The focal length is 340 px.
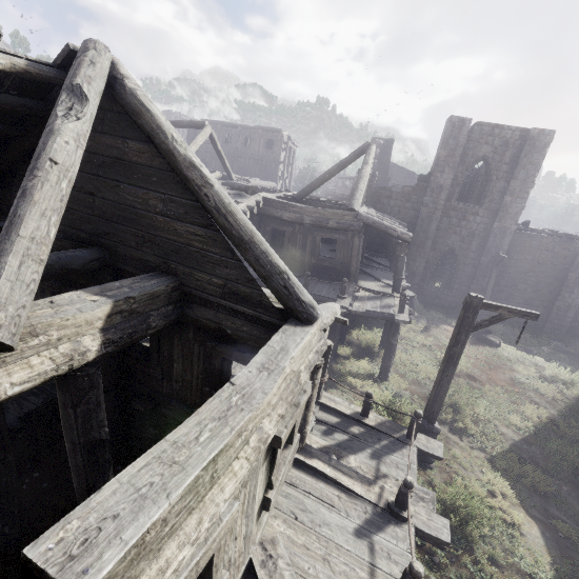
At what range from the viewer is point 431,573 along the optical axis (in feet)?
21.0

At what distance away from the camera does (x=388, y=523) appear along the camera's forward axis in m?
5.68

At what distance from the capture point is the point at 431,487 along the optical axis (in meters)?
8.14

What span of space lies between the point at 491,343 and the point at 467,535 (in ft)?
43.2

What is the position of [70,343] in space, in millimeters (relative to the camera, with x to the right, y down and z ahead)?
(-2632, 651, 3865)

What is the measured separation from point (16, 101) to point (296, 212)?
1109 cm

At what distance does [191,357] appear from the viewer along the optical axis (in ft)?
20.8

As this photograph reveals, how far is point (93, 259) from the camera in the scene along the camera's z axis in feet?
19.3

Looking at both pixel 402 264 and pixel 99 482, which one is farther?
pixel 402 264

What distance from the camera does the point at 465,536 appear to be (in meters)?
7.16

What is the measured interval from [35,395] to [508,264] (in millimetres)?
26799

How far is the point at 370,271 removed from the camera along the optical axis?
17.9 m

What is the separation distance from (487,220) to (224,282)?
23.5 m

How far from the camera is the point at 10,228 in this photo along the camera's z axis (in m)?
3.31

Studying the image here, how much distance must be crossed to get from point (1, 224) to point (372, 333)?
14330mm

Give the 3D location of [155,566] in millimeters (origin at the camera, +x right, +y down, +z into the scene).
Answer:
(-838, 1728, 1978)

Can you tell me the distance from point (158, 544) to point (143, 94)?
581cm

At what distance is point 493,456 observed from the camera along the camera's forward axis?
36.0ft

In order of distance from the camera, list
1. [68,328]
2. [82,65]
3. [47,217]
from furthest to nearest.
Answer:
[82,65], [68,328], [47,217]

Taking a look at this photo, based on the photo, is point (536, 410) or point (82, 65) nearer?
point (82, 65)

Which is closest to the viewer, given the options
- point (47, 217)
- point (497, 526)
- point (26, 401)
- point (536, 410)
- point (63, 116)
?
point (47, 217)

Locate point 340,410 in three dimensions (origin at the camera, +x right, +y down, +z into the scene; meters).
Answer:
(1.24, 2.99, 8.28)
